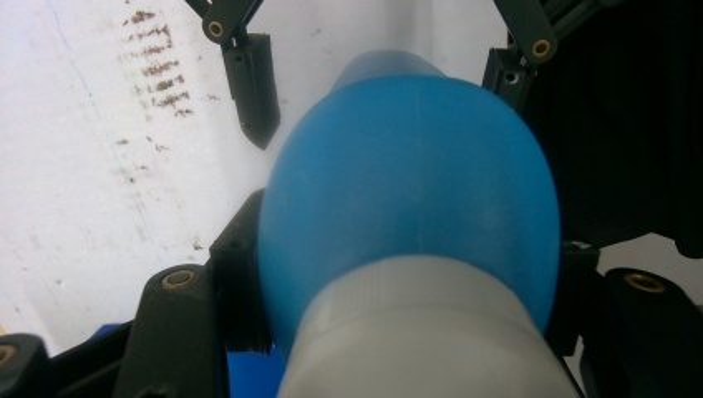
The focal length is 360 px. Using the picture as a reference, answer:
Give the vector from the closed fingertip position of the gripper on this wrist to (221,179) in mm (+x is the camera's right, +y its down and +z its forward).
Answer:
(-114, -23, 173)

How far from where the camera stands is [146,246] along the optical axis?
1.044ft

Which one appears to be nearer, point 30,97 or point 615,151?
point 30,97

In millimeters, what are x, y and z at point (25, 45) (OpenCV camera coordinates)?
(-233, -110, 256)

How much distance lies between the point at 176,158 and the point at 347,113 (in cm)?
25.0

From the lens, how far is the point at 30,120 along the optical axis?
10.97 inches

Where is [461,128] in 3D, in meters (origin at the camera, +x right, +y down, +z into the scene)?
(0.022, -0.014, 0.071)

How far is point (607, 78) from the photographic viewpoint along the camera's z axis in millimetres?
339

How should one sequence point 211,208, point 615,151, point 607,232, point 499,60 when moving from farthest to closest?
point 607,232, point 615,151, point 211,208, point 499,60

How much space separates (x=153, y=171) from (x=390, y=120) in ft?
0.899

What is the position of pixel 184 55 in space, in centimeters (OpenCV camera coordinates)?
(-11.7, -10.1, 25.0)

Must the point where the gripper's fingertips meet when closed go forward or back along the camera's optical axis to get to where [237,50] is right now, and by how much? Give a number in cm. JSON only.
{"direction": "forward", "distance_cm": 1.9}

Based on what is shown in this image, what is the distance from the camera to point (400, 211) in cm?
6.8

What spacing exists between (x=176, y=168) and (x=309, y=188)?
0.825ft

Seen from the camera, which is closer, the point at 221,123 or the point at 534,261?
the point at 534,261

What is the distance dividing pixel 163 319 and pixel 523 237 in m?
0.068

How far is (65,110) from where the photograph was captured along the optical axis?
273 millimetres

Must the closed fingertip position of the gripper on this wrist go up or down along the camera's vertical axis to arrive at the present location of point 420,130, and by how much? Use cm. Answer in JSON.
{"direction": "up", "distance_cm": 2.1}

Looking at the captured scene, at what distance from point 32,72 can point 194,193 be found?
0.467 feet

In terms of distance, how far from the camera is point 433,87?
7.3 centimetres

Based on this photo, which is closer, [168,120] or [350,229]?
[350,229]

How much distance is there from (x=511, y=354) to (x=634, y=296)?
39mm

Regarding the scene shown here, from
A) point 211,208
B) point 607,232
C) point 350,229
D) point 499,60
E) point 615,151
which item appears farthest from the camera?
point 607,232

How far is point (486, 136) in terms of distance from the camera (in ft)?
0.234

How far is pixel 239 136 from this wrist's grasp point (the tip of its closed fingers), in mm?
192

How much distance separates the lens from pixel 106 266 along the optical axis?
0.331 m

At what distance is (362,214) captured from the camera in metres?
0.068
